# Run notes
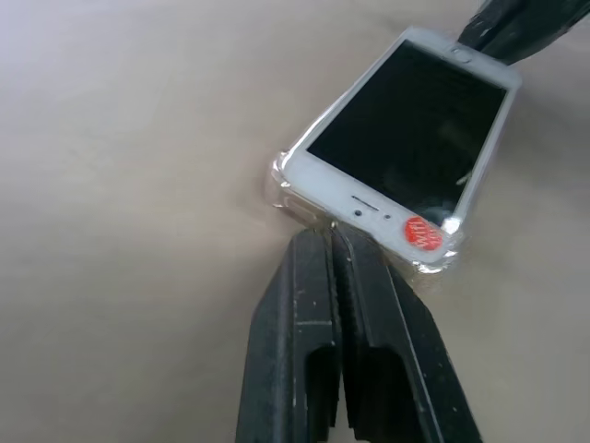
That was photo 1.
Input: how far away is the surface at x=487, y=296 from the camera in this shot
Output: roughly 11.1 cm
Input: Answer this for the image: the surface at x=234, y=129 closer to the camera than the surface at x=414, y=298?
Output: no
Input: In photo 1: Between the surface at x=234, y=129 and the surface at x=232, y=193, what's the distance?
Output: roughly 2.9 cm
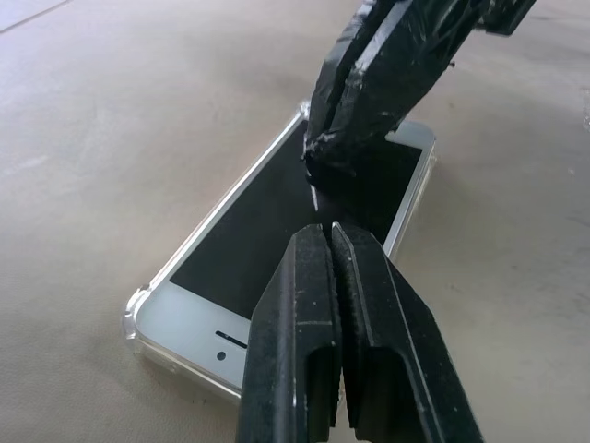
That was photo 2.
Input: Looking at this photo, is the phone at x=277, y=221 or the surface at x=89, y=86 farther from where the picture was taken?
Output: the surface at x=89, y=86
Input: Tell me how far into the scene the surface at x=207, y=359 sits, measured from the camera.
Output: roughly 8.8 cm
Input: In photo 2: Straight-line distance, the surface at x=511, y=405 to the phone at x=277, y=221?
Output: roughly 8.2 cm
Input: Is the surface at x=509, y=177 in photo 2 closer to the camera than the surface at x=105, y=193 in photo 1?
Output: no
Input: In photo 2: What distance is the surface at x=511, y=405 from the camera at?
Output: roughly 9.0 cm
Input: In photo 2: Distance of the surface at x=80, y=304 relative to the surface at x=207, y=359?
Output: roughly 4.2 cm
